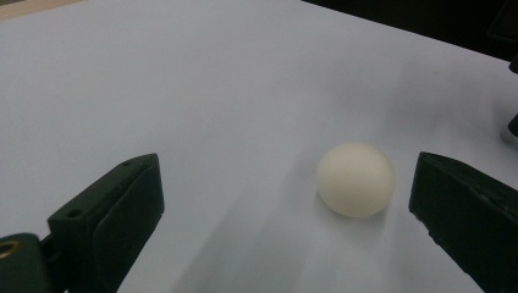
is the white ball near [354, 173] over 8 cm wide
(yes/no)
No.
